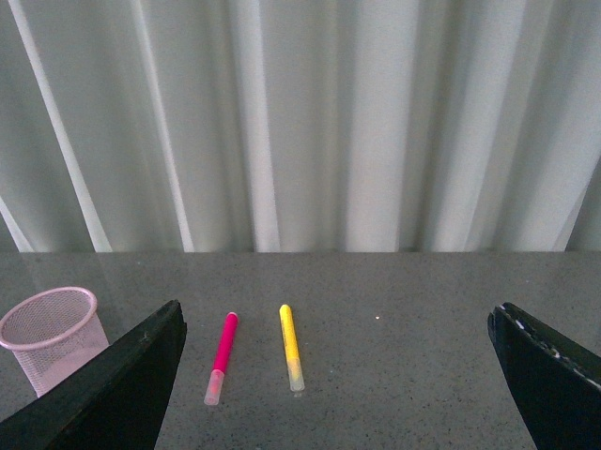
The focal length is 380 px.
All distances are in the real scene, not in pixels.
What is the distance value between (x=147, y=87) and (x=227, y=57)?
124 mm

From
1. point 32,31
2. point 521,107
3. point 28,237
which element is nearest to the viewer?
point 32,31

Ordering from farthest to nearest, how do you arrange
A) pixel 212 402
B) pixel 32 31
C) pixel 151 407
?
pixel 32 31 → pixel 212 402 → pixel 151 407

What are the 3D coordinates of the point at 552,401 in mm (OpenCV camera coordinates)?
(53, 36, 78)

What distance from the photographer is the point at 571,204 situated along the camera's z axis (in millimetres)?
593

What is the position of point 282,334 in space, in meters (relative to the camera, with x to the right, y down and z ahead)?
(-0.024, 0.136, 0.487)

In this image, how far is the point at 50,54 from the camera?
499mm

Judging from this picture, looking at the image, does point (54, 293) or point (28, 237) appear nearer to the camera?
point (54, 293)

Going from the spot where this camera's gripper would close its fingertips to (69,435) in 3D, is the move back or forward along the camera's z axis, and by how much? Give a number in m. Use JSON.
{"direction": "back", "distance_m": 0.042}

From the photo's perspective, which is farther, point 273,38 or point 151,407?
point 273,38

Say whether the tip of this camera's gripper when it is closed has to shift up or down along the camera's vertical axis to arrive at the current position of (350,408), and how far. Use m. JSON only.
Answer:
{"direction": "down", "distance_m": 0.166}

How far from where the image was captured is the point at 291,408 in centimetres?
39.5

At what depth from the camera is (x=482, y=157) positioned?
0.560m

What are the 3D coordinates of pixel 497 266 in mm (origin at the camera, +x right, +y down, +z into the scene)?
(319, 60, 605)

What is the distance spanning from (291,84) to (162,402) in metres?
0.502

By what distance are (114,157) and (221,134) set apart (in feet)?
0.598

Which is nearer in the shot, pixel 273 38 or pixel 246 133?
pixel 273 38

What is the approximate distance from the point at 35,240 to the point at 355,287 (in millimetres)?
577

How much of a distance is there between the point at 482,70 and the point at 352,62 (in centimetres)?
17.7

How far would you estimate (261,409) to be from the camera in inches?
15.51

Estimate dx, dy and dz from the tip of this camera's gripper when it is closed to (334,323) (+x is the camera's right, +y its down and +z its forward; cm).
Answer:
(3.7, 10.4, 40.0)

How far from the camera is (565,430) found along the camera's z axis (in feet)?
0.245

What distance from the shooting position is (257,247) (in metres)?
0.673

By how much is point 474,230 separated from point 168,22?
56.4 cm

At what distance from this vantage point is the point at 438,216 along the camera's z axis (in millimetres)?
646

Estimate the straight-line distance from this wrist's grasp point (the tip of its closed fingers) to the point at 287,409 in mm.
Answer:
338

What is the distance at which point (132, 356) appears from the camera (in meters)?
0.075
